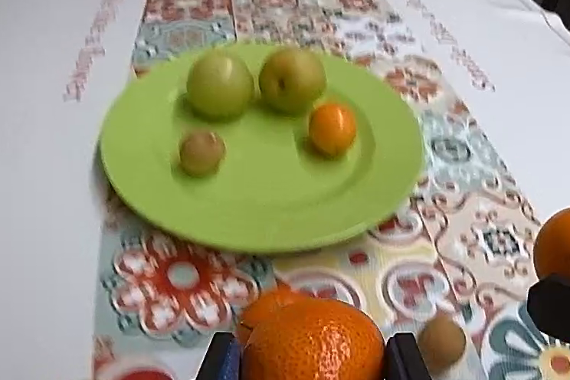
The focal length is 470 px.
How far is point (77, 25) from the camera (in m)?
0.43
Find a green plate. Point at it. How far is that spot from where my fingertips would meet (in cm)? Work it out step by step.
Where the fingertips would meet: at (311, 349), depth ≈ 13.1 cm
Green plate: at (273, 220), depth ≈ 26.1 cm
Ahead = object depth − fingertip depth = 26.1 − 13.1 = 13.0 cm
Right of the fingertips ≈ -2.2 cm
Down from the fingertips ≈ -3.8 cm
Total distance = √(ahead² + right² + down²) = √(13.0² + (-2.2)² + (-3.8)²) = 13.7 cm
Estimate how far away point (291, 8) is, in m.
0.48
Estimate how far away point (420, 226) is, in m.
0.29
